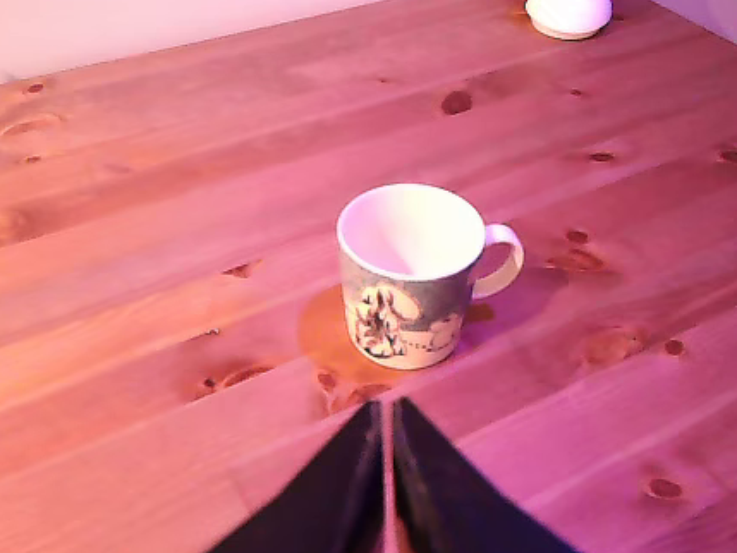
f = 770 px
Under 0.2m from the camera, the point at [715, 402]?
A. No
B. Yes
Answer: A
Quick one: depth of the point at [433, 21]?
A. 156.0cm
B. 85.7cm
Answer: B
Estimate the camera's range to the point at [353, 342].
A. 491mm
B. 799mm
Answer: A
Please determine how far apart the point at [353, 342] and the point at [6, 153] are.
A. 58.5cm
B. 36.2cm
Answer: B
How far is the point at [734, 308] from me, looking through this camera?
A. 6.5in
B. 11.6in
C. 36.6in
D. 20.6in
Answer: D
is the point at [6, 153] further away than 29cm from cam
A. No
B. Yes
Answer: B
